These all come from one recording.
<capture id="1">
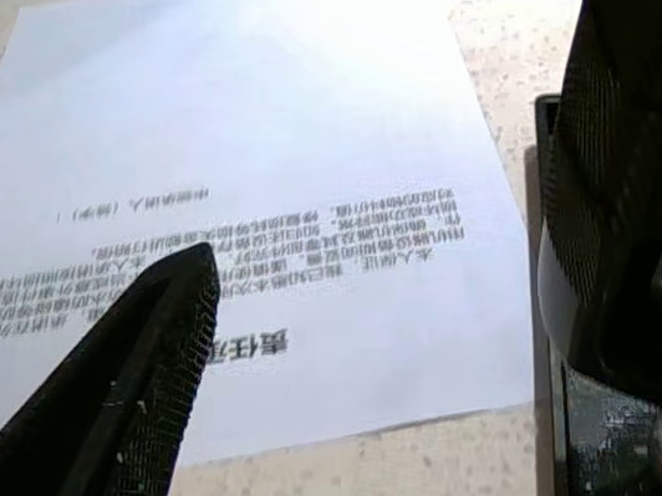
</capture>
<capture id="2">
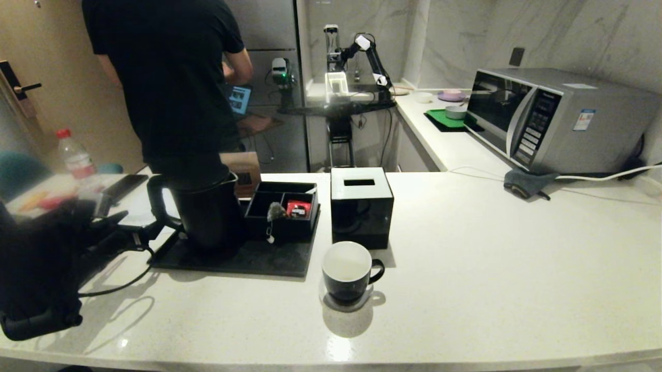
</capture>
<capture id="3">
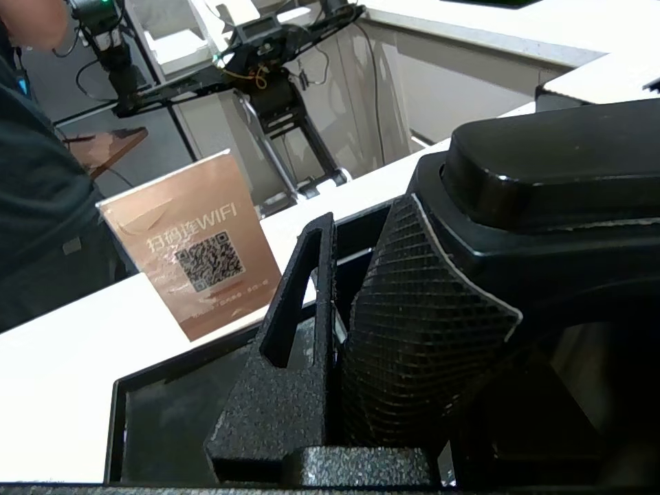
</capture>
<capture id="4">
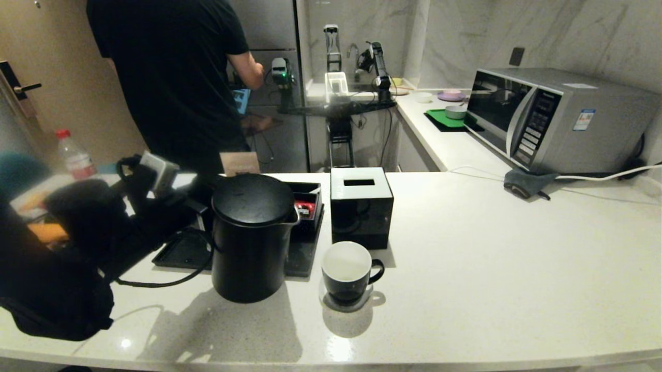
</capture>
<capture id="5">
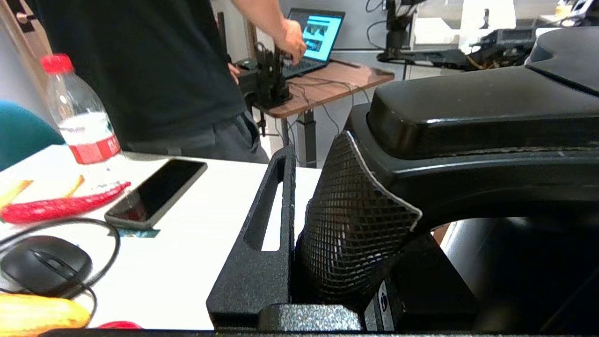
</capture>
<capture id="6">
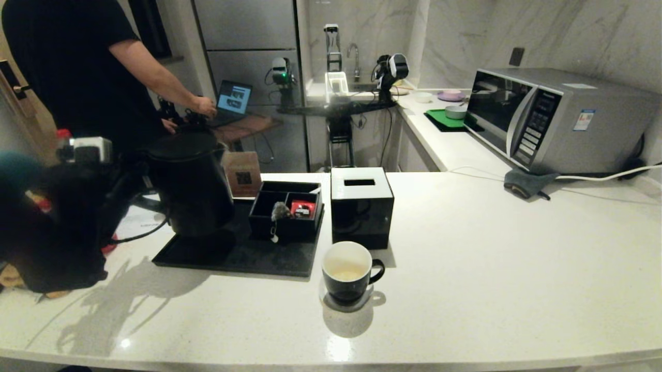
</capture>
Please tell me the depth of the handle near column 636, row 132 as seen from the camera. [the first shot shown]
About 0.105 m.
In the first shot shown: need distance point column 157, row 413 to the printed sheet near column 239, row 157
I get 0.232 m.
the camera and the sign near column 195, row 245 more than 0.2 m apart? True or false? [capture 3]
True
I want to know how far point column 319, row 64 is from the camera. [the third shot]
Maybe 1.594 m.
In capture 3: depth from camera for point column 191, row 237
About 0.355 m.
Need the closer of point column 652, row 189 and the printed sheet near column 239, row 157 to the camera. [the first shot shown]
Going with point column 652, row 189.
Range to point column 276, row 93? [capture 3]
About 1.295 m.
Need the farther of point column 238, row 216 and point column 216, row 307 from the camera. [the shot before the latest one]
Point column 238, row 216 is more distant.
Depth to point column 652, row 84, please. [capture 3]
I'd estimate 0.282 m.
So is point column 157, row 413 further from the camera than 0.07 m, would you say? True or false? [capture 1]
True
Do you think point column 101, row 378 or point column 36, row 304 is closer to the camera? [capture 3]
The closer one is point column 101, row 378.
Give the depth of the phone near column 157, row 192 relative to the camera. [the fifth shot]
0.460 m, roughly.
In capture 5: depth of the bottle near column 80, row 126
It's about 0.423 m away.
